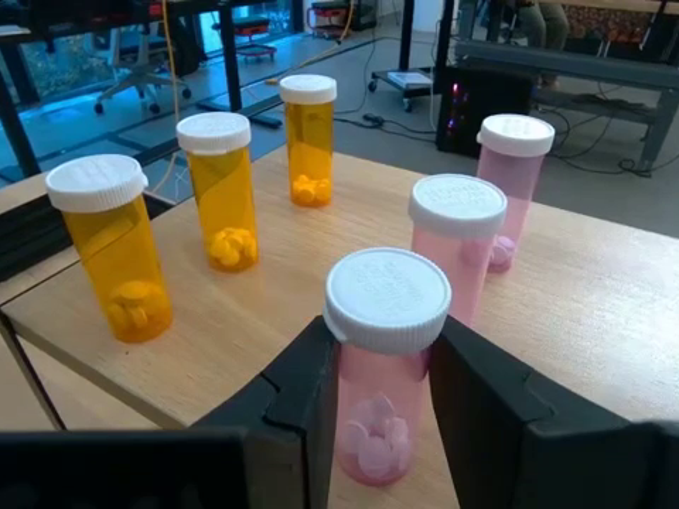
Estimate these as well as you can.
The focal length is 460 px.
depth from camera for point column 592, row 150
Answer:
Around 269 cm.
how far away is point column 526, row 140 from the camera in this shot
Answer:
Around 17 cm.
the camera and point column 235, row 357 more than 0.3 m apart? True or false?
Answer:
False.
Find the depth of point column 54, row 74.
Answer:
Around 314 cm.
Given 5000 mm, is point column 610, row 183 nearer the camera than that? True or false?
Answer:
True.
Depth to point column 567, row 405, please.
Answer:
Around 6 cm.
